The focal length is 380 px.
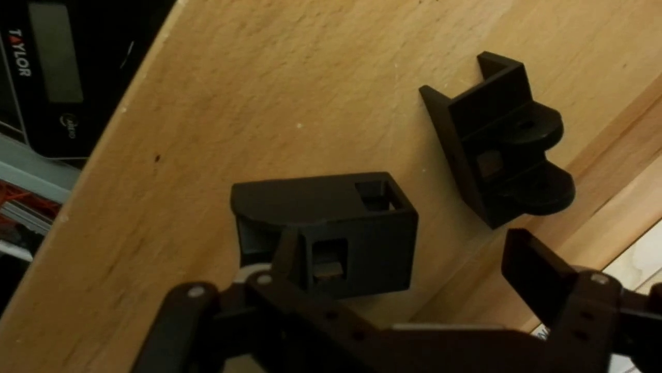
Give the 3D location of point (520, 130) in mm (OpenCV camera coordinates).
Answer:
(74, -23, 151)

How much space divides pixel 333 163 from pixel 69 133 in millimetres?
204

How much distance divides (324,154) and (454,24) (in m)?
0.084

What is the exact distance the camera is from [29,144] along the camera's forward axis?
10.44 inches

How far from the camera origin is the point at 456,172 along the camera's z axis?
197mm

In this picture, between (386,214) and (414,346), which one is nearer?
(414,346)

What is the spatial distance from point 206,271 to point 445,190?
13.9cm

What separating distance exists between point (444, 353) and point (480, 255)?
0.541 feet

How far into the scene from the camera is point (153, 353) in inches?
3.31

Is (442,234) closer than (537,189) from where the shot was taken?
No

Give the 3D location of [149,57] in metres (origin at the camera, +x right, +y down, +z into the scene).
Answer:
(-0.075, -0.054, 0.155)

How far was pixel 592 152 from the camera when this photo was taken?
0.215 m

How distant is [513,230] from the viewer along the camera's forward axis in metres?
0.155

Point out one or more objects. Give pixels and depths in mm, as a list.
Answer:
- forked black bracket [501, 140]: 153 mm
- table [284, 114]: 175 mm
- windowed black block [341, 223]: 165 mm

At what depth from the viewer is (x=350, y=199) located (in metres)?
0.176

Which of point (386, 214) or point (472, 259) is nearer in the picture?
point (386, 214)

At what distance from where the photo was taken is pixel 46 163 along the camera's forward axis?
279 millimetres

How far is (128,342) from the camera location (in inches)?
8.74
